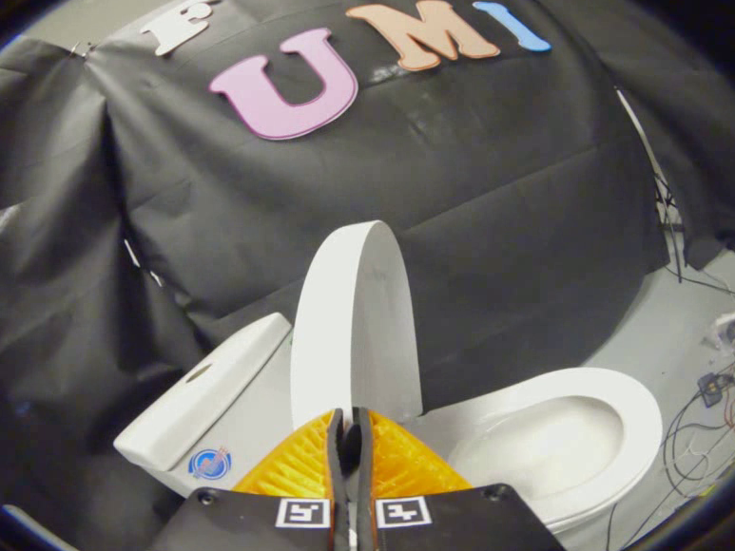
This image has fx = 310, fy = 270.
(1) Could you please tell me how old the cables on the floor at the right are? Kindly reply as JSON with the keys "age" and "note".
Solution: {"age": null, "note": "I'm sorry, but the age of the cables can't be told from the photo."}
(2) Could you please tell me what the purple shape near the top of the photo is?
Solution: A letter U.
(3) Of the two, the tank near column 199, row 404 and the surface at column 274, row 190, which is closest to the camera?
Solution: tank near column 199, row 404
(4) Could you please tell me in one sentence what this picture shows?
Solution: A gripper with orange fingers is in front of a white toilet with its lid raised, with a black backdrop behind it that has large colourful letters on it.
